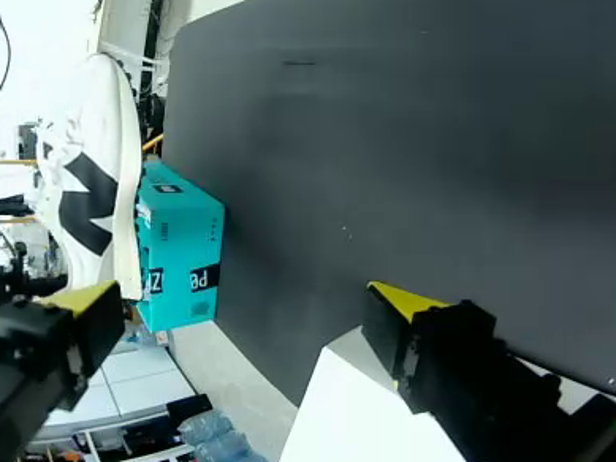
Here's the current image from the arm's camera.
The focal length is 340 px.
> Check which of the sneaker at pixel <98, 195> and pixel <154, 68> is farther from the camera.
pixel <154, 68>
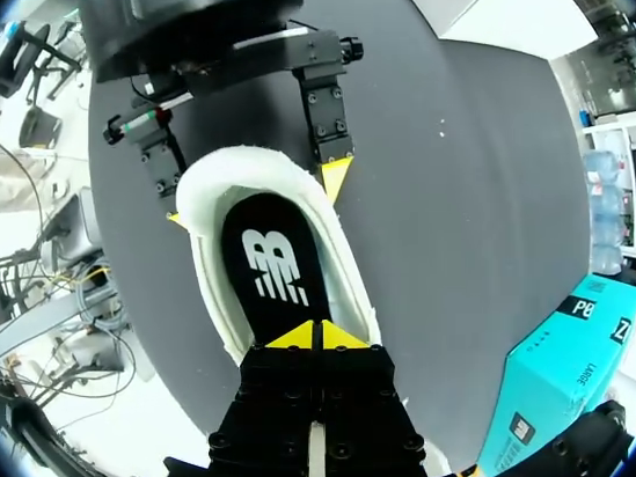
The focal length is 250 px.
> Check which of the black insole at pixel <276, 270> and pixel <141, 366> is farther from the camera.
pixel <141, 366>
